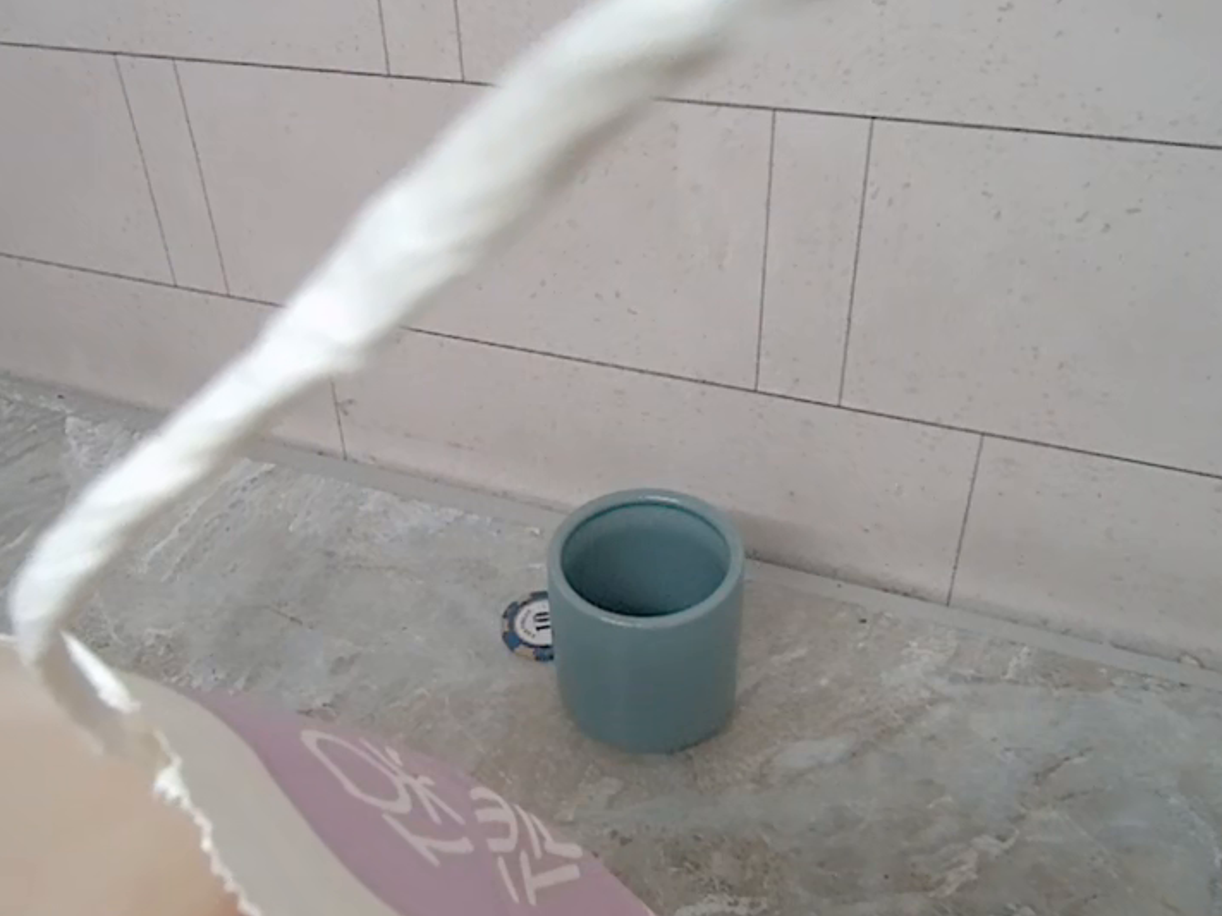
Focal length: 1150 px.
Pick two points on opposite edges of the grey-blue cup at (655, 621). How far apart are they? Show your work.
Real size: about 7.0 cm
Edge pixels: (552, 621), (739, 621)
Size in the image = 739 - 552 = 187 px
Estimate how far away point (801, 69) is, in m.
0.438
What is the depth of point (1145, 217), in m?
0.415
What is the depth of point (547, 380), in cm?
58.1
